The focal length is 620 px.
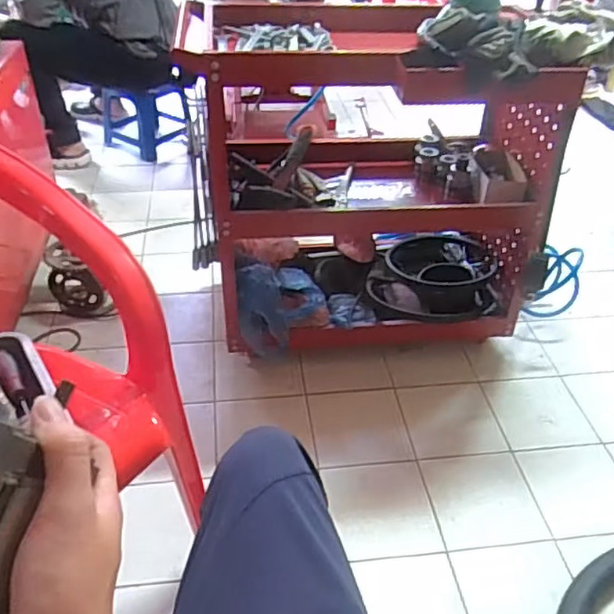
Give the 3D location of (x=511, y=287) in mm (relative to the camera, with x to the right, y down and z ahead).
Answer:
(454, -44, 1367)

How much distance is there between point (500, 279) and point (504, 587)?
0.66 meters

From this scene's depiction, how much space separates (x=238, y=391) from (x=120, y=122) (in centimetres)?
127.4

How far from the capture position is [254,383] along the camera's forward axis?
53.82 inches

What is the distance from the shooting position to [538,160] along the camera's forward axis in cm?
121.6

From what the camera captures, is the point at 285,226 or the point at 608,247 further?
the point at 608,247

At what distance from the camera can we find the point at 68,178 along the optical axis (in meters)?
1.98

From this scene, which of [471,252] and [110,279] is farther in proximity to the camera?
[471,252]

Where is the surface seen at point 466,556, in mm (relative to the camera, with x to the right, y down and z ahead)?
(275, 430, 1066)

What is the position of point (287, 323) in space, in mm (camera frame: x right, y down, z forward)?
(-40, 34, 1302)

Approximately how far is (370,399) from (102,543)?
3.491 feet

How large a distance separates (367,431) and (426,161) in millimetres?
593

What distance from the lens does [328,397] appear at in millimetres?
1328

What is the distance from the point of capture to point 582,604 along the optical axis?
37.90 inches

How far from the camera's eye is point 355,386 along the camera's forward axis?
1352mm

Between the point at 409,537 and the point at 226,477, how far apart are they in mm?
606

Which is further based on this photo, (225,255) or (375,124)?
(375,124)

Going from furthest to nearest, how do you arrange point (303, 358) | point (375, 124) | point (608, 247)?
1. point (375, 124)
2. point (608, 247)
3. point (303, 358)

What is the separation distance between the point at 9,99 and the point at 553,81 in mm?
1251

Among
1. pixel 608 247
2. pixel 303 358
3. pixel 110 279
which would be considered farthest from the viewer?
pixel 608 247

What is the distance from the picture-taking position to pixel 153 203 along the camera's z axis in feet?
6.07

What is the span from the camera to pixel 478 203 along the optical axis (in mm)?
1269

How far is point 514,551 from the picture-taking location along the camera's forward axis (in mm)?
1081
